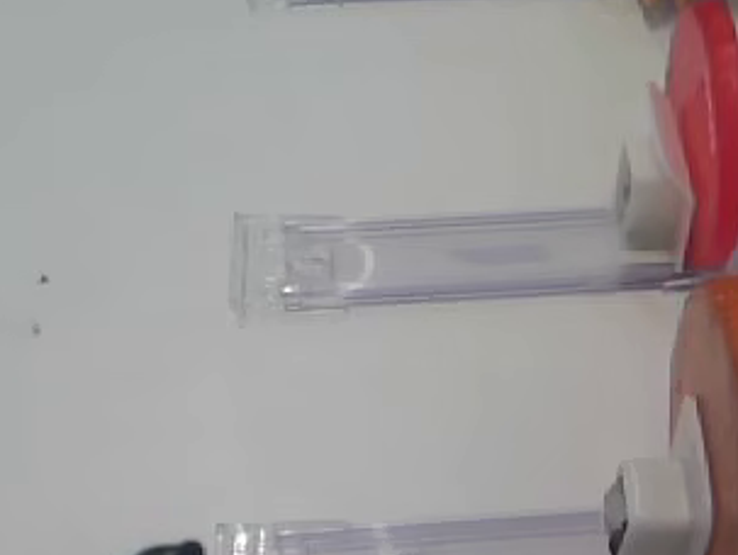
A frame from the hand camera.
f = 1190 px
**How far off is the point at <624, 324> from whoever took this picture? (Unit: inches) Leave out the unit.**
14.9

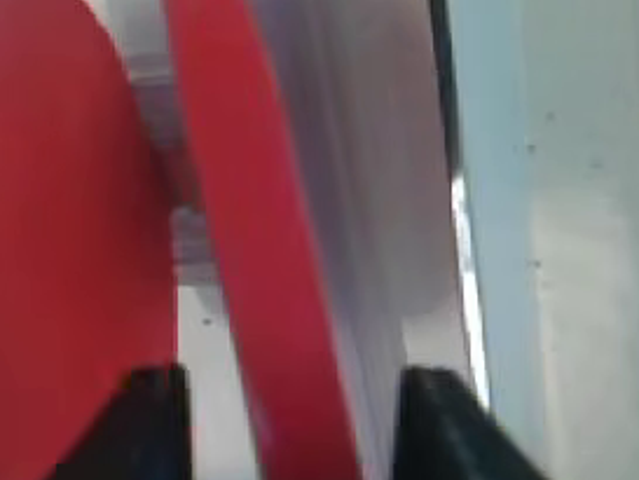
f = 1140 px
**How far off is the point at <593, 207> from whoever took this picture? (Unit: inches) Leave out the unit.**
6.8

